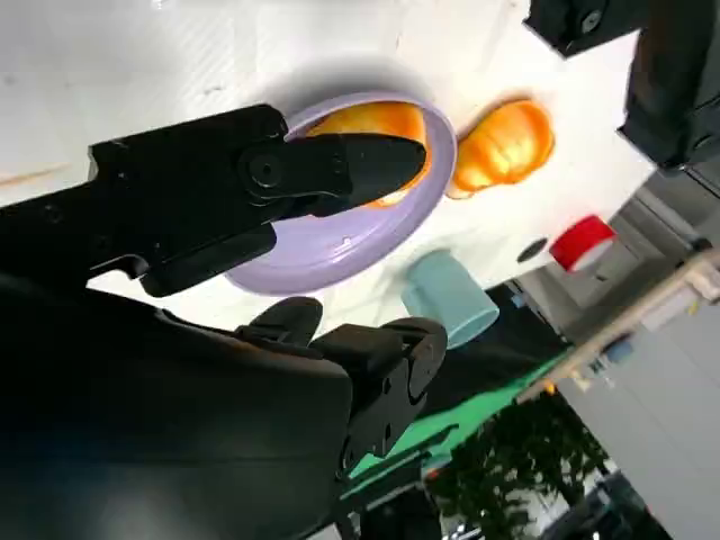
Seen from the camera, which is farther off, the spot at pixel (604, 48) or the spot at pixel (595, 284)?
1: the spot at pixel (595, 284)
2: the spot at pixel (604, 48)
1
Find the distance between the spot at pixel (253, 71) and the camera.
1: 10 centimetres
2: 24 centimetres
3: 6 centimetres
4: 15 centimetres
2
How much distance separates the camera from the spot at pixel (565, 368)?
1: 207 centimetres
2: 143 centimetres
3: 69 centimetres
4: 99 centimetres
1
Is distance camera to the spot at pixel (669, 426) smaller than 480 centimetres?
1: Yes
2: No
1
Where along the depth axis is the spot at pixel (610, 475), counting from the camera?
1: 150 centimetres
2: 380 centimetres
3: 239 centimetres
2
